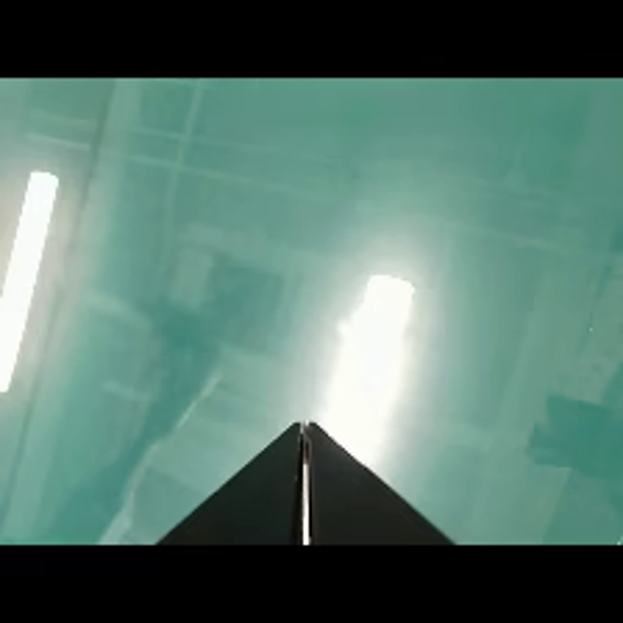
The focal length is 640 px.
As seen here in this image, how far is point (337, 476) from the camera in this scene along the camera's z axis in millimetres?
134

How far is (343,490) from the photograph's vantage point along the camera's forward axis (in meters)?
0.13

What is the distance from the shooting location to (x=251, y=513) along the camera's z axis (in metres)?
0.12

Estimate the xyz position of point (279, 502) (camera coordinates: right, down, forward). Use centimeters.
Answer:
(0.2, 2.9, 11.9)

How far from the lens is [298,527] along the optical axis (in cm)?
11.8

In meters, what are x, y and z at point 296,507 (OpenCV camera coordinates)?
(0.005, 0.030, 0.118)

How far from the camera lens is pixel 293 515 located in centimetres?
11.5

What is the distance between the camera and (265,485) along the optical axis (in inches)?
5.02

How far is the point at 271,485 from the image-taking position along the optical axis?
5.02 inches

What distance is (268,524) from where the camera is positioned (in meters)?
0.11

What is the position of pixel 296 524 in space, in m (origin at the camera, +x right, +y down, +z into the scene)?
(0.005, 0.032, 0.115)

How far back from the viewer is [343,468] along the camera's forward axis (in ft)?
0.45
